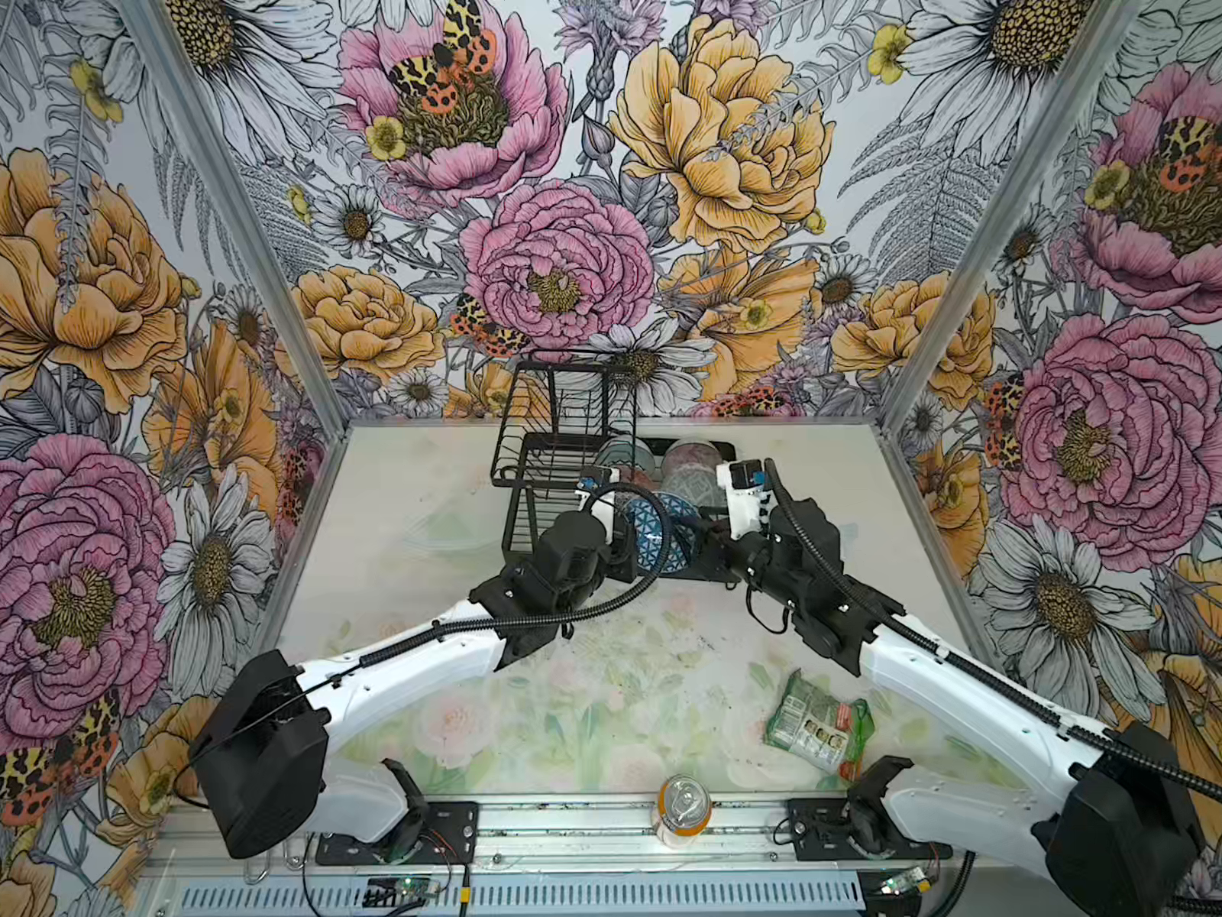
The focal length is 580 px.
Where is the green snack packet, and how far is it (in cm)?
(829, 733), 80.5 cm
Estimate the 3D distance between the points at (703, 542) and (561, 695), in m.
0.351
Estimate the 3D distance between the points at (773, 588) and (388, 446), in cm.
85.6
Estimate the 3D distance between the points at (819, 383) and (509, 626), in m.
0.920
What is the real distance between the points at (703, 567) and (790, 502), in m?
0.139
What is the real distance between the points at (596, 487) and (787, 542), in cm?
21.8
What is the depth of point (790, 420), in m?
1.294
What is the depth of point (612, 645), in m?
0.924
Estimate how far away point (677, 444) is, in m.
1.081
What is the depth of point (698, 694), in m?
0.873
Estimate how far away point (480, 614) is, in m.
0.566
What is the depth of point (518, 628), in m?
0.567
